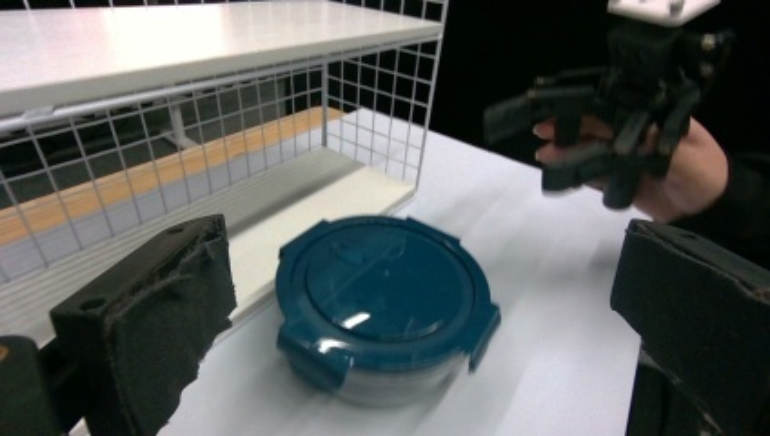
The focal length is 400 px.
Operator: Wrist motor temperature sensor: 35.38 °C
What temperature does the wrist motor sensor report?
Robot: The wrist motor sensor reports 35.38 °C.
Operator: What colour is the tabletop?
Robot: White
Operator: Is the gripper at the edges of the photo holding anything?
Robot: No, its jaws are open and nothing is held between them.
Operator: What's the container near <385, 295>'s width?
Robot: 140 mm.
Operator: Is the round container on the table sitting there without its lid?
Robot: No, the round container has its lid on.
